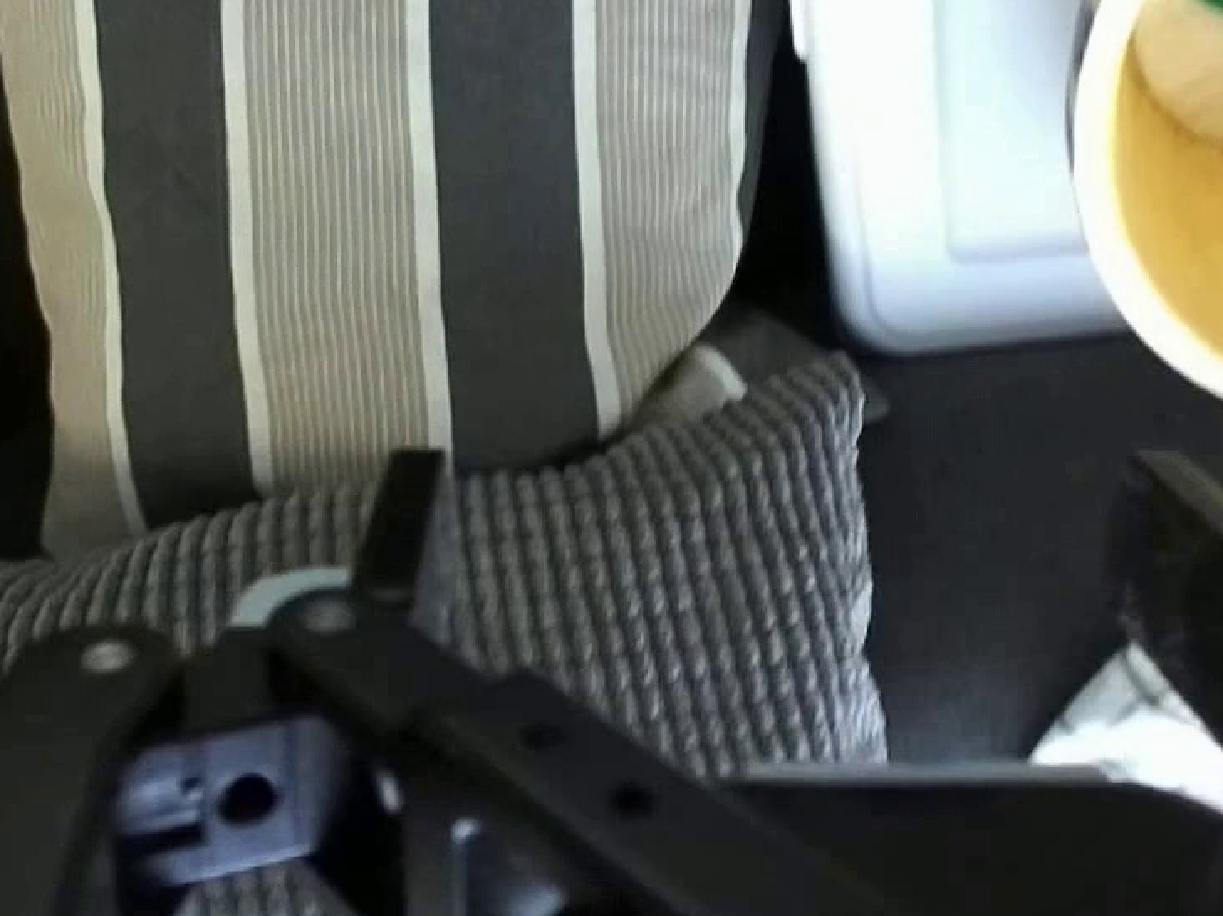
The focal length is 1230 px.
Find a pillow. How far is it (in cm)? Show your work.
Position in the image: (381, 36)
Edges: (24, 194), (769, 56)
Apparent size = sqrt((769 - 24)^2 + (194 - 56)^2) = 758 px
Actual size: about 37.8 cm
Distance from the camera = focal length * actual size / apparent size = 1230 * 37.8 / 758 = 61.3 cm
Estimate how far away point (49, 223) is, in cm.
61.4
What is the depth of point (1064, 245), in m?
0.645
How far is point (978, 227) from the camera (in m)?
0.644
